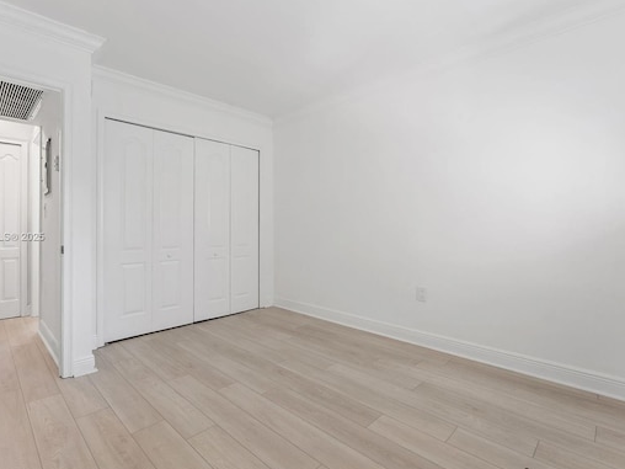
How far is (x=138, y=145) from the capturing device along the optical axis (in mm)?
3106

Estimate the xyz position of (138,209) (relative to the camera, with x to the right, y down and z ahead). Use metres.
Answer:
(-1.78, -0.25, 3.11)

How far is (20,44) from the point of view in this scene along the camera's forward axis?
2.05m

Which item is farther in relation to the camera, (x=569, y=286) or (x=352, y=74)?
(x=352, y=74)

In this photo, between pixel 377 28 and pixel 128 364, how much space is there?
326cm

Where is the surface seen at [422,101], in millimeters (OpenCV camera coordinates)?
(1002, -1235, 3141)

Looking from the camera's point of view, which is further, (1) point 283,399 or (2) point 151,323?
(2) point 151,323

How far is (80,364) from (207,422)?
48.8 inches

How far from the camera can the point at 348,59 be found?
9.66ft

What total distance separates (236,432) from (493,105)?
118 inches

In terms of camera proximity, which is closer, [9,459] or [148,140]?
[9,459]

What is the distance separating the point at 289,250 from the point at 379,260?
133 cm

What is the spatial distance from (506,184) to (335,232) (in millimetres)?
1727

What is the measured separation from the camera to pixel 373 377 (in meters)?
2.46

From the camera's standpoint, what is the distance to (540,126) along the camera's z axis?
2.57 meters

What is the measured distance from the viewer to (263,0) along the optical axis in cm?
212

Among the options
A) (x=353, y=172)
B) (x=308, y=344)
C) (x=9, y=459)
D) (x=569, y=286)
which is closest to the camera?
(x=9, y=459)

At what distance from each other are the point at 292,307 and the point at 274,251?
2.64ft

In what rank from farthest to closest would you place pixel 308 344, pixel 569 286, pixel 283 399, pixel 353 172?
pixel 353 172, pixel 308 344, pixel 569 286, pixel 283 399

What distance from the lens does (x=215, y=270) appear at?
3.84 m

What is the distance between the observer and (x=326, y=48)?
2.74 meters

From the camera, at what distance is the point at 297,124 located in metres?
4.20

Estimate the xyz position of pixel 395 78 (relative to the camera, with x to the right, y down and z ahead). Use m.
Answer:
(0.79, -1.52, 3.26)
